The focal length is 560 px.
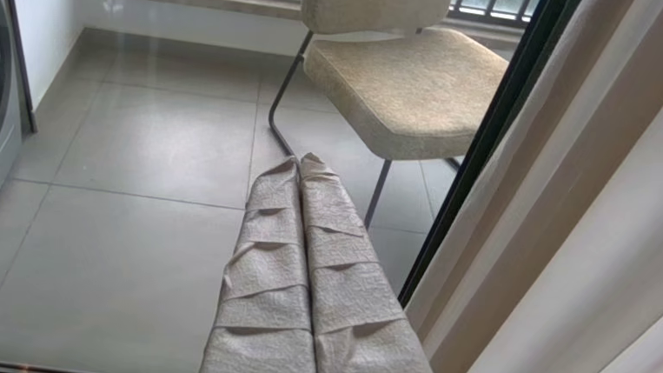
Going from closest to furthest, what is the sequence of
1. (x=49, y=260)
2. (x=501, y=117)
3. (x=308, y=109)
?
(x=501, y=117) → (x=49, y=260) → (x=308, y=109)

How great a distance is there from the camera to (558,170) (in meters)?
0.45

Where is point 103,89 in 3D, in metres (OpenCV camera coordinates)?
(-0.794, -0.339, 1.879)

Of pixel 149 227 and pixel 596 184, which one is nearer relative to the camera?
pixel 596 184

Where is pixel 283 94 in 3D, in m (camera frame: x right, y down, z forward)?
(-0.174, -0.324, 2.012)

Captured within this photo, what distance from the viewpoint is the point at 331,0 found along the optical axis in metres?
1.63

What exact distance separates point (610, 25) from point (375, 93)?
111.7 centimetres

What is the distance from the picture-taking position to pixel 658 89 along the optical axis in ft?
1.35

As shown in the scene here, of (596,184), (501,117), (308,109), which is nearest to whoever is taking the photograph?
(596,184)

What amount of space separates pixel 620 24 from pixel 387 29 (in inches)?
56.70

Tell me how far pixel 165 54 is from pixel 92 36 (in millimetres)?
283

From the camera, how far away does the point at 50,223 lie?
1.44 m

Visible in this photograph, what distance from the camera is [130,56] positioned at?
2.04 metres

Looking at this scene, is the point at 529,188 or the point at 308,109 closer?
the point at 529,188

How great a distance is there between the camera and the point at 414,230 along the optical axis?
1.72 m

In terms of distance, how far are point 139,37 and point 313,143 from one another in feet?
2.66

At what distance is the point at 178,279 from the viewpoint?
1410 millimetres

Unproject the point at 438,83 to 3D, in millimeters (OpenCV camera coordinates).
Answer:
(286, -277, 1600)

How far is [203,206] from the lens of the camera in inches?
63.44

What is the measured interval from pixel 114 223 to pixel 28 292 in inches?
11.75

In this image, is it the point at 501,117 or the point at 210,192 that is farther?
the point at 210,192

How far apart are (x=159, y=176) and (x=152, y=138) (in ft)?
0.57

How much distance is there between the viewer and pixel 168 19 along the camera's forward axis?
2.04 meters
